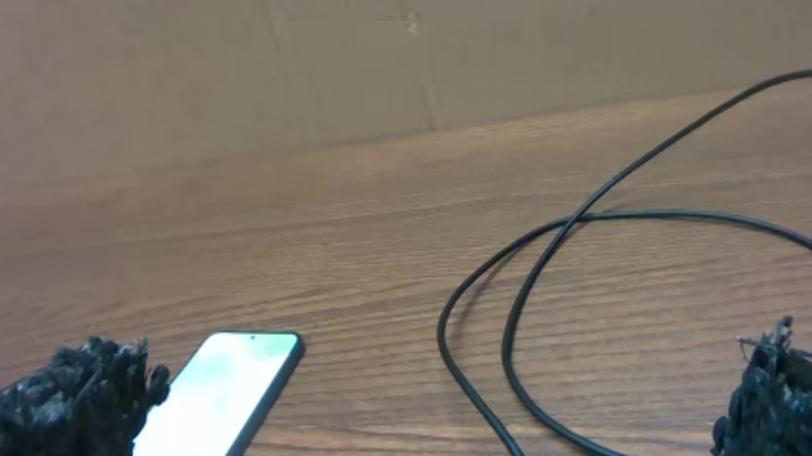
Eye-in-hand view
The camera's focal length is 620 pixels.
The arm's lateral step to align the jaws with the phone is 0.132 m to the left.
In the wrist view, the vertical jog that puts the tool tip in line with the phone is 0.211 m down.
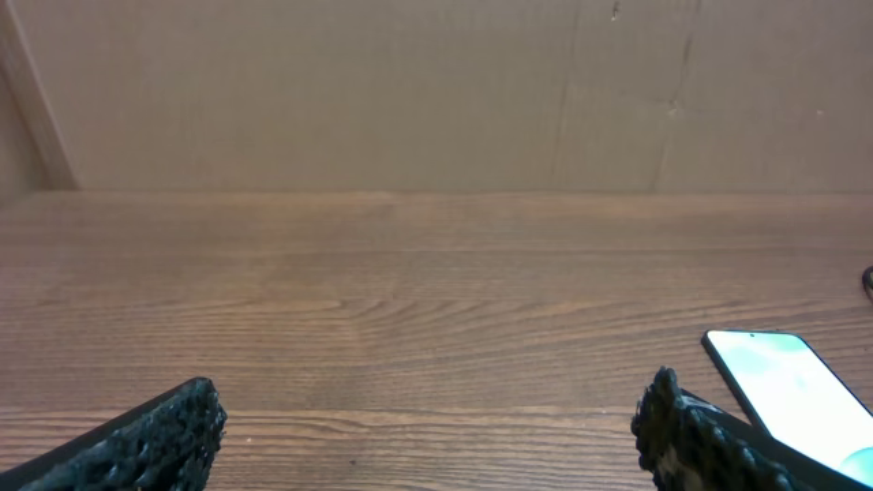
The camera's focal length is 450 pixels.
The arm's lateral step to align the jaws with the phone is 0.244 m to the right.
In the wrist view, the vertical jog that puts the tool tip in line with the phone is 0.153 m down.
